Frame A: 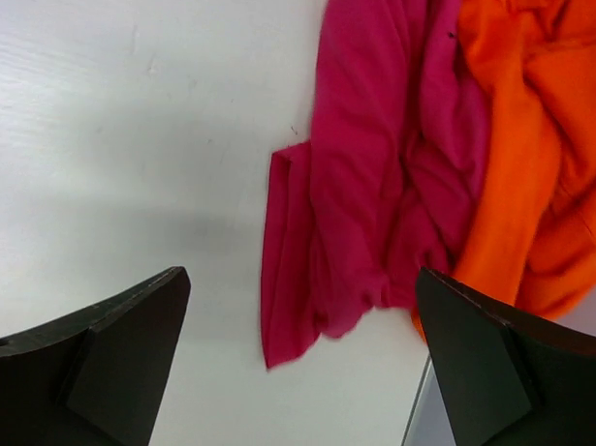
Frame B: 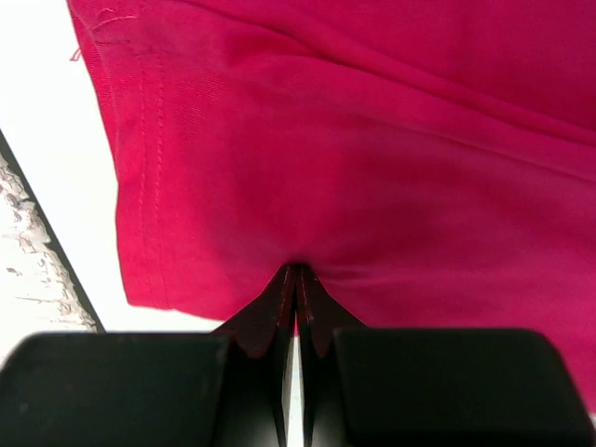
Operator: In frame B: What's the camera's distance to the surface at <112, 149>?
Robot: 13.9 centimetres.
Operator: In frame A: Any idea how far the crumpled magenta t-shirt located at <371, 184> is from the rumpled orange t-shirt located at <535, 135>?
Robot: 10.3 centimetres.
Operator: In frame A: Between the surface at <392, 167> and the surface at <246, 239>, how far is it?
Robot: 10.3 centimetres.
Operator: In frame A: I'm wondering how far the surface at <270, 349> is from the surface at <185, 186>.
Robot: 12.1 centimetres.
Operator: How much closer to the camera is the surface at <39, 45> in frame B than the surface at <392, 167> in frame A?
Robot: 11.3 centimetres.
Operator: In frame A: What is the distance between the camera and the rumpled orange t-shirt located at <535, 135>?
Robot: 22.7 centimetres.
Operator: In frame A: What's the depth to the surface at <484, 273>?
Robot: 24.3 centimetres.
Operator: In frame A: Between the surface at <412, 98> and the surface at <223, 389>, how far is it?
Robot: 22.4 centimetres.
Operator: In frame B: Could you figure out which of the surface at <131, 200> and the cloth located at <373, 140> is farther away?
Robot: The surface at <131, 200>.
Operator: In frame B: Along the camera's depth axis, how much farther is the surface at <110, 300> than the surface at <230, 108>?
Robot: 8.1 centimetres.
